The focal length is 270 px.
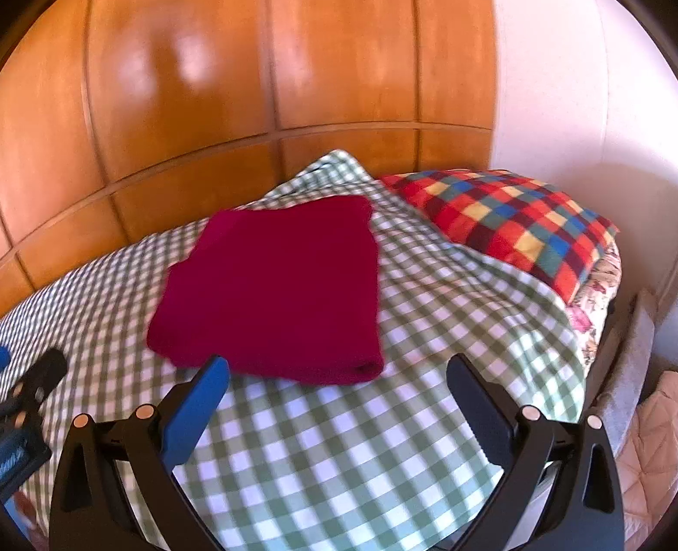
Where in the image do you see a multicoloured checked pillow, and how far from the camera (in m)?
(510,218), 0.328 m

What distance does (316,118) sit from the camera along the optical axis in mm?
526

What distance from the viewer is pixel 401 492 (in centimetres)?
13.6

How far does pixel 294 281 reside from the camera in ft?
0.74

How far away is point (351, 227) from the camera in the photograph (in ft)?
0.92

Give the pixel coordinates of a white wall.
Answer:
(575,101)

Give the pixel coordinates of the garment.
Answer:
(276, 288)

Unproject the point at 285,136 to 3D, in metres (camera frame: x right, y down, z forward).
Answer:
(-0.116, -0.302, 0.523)

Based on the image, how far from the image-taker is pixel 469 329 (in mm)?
245

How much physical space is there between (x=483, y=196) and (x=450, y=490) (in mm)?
416

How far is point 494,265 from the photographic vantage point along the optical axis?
1.009 ft

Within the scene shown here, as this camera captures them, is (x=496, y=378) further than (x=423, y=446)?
Yes

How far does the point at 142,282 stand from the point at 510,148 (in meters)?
1.12

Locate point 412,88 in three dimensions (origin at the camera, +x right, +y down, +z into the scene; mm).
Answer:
(197, -501, 574)

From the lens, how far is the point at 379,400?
7.67 inches

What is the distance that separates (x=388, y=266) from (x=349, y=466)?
0.795 ft

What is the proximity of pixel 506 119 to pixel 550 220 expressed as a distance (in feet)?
2.29

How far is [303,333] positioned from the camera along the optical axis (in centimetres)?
19.3

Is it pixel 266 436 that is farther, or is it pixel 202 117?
pixel 202 117

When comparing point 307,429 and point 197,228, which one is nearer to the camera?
point 307,429
